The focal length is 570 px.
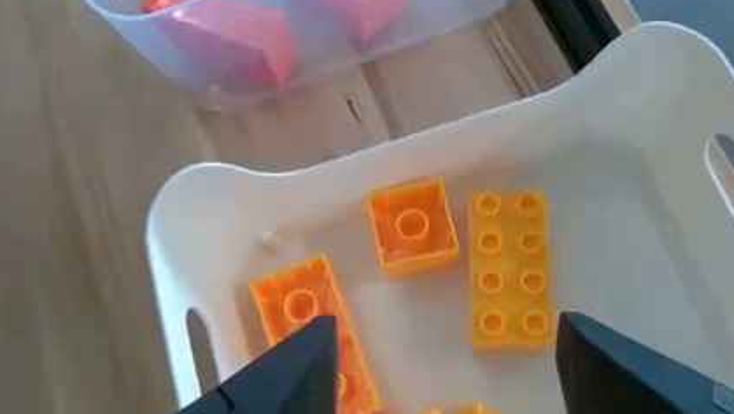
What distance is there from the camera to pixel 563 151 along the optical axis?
254 mm

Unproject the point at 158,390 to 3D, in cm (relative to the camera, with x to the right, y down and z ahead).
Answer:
(-9.0, 7.9, 24.6)

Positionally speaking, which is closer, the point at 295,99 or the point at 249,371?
the point at 249,371

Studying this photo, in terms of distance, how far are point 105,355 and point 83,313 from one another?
0.02 meters

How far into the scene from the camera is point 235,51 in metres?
0.25

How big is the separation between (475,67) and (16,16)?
25.4 cm

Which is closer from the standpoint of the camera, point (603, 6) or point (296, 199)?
point (296, 199)

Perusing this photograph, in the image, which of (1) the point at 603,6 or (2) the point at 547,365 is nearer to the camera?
(2) the point at 547,365

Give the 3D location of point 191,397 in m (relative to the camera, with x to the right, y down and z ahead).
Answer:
(-0.051, 0.056, 0.167)

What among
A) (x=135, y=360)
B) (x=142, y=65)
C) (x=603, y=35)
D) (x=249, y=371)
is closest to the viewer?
(x=249, y=371)

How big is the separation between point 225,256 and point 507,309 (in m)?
0.11

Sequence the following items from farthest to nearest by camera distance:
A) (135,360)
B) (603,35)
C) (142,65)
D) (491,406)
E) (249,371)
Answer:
(142,65), (603,35), (135,360), (491,406), (249,371)

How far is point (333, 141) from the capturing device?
28.6 centimetres

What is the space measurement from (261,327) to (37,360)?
0.345 ft

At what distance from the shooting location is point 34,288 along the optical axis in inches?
10.58

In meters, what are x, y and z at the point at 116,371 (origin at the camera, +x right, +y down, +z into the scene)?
(-0.110, 0.072, 0.251)

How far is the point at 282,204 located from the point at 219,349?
60mm

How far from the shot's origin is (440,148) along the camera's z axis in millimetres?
226

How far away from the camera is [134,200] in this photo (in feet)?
0.92

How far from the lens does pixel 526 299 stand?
21.7 cm

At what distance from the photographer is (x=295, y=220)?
244 millimetres

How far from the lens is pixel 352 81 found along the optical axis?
29.5cm

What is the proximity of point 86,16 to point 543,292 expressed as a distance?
283mm
